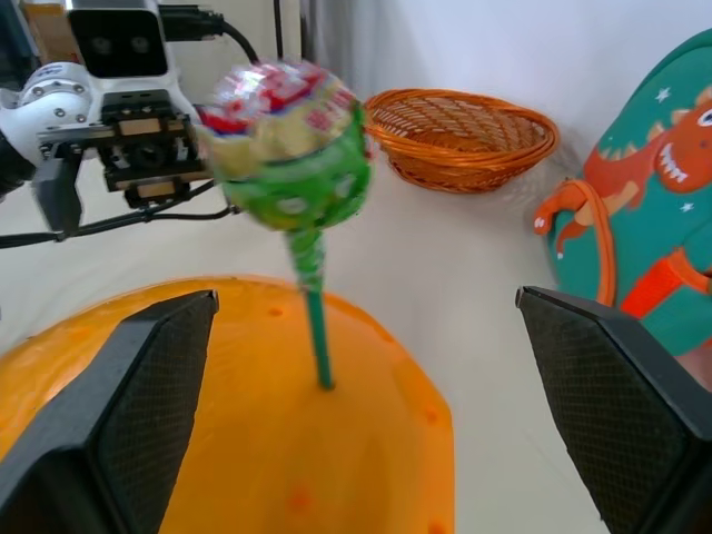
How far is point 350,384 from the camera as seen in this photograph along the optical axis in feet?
0.412

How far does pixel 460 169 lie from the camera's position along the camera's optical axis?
0.550m

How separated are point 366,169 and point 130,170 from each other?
0.212 metres

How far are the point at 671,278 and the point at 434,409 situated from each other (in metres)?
0.307

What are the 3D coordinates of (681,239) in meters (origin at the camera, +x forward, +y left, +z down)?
(0.339, -0.262, -0.022)

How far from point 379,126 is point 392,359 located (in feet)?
1.629

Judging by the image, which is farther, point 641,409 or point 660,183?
point 660,183

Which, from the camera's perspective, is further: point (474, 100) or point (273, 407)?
point (474, 100)

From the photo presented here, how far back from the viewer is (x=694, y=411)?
5.8cm

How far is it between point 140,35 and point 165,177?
0.075 metres

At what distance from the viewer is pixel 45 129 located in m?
0.283

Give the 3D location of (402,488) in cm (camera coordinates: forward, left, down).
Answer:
(10.8, -1.4, 5.5)

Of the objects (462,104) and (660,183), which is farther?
(462,104)

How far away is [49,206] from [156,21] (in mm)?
109

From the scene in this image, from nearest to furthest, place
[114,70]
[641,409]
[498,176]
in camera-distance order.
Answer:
[641,409]
[114,70]
[498,176]

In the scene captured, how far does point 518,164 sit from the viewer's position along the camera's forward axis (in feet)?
1.776

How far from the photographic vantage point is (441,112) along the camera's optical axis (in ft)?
2.382

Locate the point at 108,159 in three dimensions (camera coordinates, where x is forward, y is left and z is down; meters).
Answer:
(0.245, 0.135, -0.061)

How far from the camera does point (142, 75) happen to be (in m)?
0.242

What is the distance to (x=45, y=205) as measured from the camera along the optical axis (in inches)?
7.47

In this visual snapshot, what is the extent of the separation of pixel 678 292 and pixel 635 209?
0.092 m

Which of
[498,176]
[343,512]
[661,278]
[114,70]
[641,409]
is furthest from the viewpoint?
[498,176]

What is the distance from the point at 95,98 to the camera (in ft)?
0.806
